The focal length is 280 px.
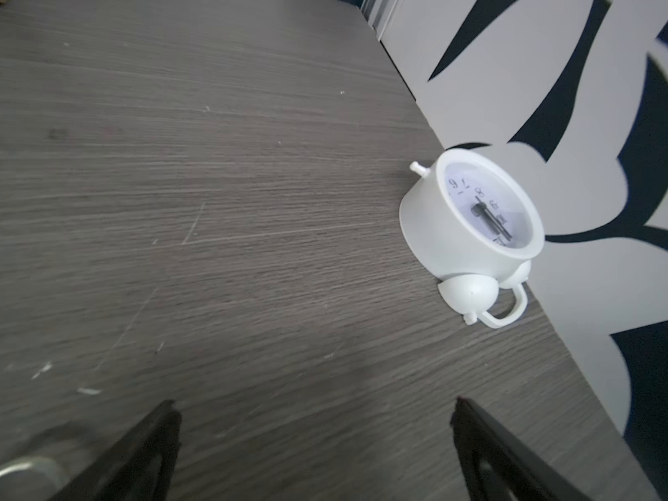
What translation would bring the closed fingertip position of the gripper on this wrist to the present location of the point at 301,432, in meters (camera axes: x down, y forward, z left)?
(0.023, 0.028, 0.008)

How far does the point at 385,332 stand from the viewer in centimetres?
16.2

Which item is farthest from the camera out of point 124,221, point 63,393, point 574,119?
point 574,119

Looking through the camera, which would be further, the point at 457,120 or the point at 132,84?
the point at 457,120

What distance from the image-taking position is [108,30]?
195 mm

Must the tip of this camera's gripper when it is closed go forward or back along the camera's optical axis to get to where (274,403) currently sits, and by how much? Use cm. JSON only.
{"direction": "forward", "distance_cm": 3.0}

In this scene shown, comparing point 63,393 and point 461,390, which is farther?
point 461,390

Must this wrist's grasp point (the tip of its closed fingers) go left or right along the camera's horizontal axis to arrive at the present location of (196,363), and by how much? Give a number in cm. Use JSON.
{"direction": "left", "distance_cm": 5.4}

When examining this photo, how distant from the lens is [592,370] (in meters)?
0.262

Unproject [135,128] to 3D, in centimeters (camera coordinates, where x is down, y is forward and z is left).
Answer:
(-6.9, 16.5, 12.0)

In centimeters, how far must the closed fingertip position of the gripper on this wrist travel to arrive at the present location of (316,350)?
4.9

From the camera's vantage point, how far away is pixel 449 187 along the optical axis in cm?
19.1

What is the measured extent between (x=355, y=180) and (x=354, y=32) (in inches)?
9.54

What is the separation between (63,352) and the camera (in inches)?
4.06

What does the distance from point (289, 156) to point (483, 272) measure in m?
0.150

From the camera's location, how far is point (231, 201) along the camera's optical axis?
165mm

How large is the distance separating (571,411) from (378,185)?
0.189 m

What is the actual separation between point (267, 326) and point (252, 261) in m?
0.035

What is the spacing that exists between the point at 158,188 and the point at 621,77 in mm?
341

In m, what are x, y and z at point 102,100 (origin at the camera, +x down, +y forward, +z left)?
(-0.086, 0.165, 0.141)

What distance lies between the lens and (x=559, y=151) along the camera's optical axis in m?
0.270

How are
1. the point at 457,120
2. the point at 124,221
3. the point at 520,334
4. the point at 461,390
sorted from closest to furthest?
1. the point at 124,221
2. the point at 461,390
3. the point at 520,334
4. the point at 457,120

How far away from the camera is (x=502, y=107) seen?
31.0 cm

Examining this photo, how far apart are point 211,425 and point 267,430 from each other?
2.3cm

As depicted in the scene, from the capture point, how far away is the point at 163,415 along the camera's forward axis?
81 millimetres

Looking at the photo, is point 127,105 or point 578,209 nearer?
point 127,105

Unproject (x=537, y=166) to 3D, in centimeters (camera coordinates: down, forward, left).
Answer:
(-7.6, 28.6, -19.7)
